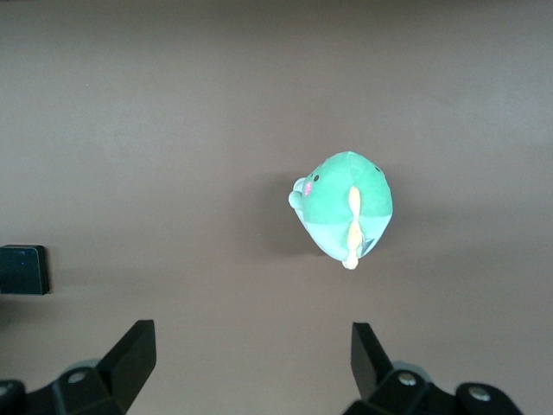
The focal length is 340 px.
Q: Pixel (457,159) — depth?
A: Approx. 0.518 meters
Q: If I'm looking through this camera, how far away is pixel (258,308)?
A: Approx. 0.565 meters
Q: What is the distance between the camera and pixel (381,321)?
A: Approx. 0.560 meters
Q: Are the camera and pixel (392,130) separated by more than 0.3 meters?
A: Yes
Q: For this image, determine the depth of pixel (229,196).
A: Approx. 0.540 meters
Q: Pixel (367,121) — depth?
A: Approx. 0.515 meters
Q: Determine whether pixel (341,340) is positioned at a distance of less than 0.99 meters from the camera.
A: Yes
